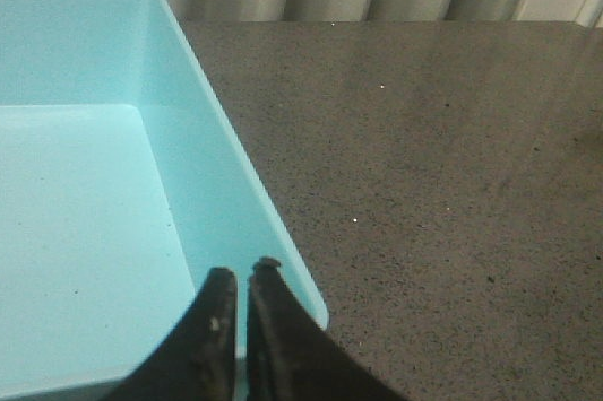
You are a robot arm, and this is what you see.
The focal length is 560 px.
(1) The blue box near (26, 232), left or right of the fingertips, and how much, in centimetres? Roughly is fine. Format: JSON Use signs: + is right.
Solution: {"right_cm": -12}
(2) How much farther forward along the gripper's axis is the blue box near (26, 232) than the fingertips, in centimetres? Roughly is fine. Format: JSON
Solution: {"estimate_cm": 19}
